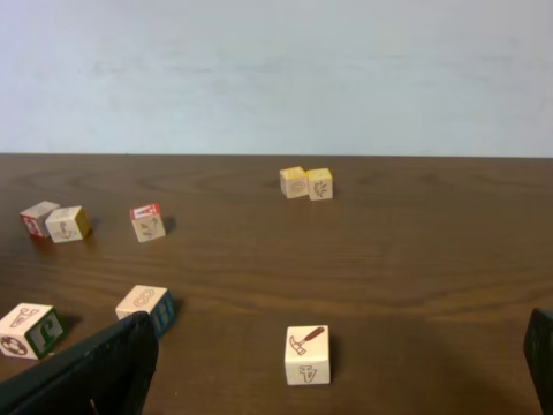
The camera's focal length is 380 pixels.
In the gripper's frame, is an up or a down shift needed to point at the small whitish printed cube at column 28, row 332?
down
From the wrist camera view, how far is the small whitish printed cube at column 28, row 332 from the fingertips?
29.3cm
